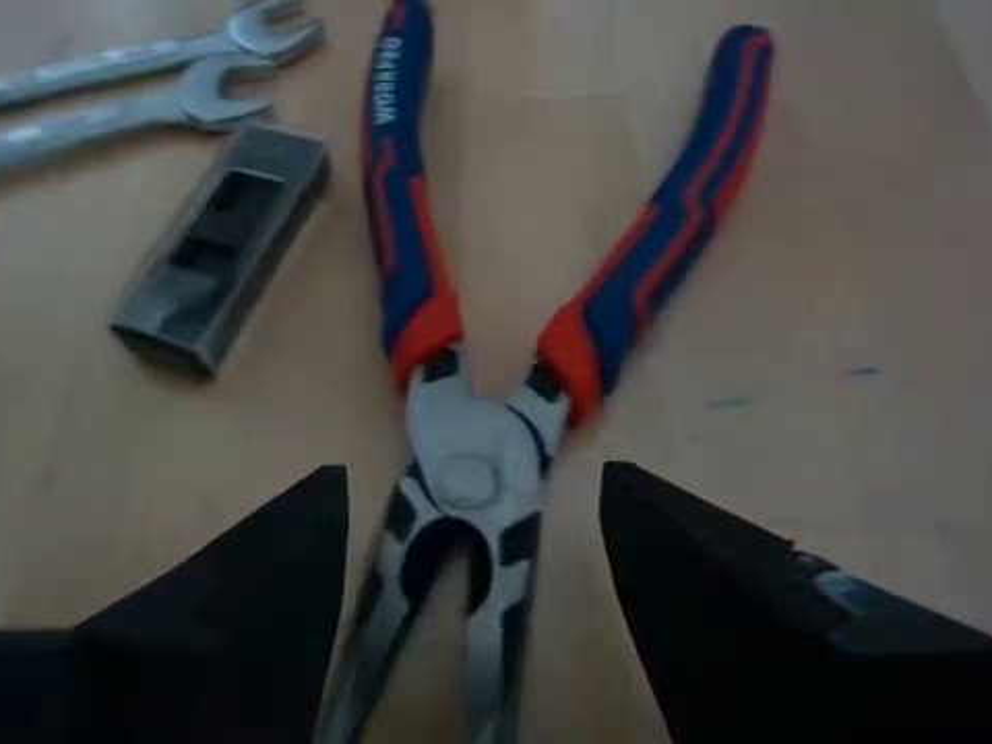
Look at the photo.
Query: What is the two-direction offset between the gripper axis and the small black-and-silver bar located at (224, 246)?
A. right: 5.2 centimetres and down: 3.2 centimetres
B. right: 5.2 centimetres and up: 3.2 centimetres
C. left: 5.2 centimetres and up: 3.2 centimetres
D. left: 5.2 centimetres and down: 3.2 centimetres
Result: C
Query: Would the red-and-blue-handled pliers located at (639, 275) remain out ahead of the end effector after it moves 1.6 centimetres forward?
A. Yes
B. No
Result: A
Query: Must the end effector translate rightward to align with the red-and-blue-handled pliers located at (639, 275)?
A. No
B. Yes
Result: B
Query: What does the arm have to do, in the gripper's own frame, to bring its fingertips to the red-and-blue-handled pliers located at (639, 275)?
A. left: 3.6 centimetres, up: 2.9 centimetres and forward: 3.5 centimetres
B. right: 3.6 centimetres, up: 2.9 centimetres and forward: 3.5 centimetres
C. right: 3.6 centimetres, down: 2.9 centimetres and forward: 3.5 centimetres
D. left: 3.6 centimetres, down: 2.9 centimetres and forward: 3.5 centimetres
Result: B
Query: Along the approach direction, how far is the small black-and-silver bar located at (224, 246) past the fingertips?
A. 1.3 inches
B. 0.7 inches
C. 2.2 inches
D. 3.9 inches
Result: C
